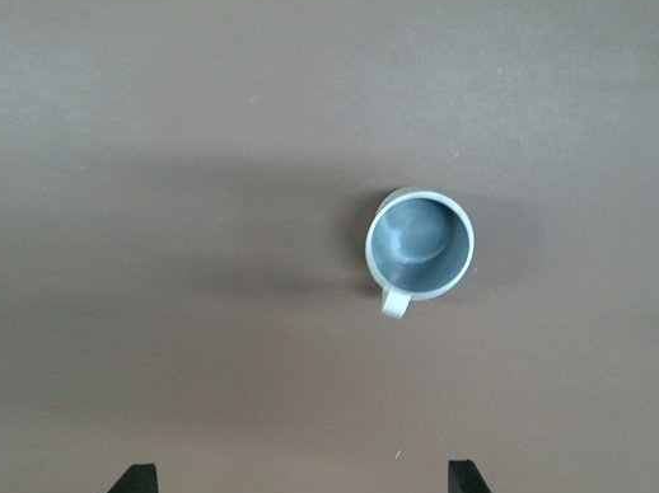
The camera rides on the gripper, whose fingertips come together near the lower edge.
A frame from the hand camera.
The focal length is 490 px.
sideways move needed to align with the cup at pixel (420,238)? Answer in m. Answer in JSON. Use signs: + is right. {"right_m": 0.093}
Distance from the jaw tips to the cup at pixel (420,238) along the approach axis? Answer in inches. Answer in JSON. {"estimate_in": 12.6}
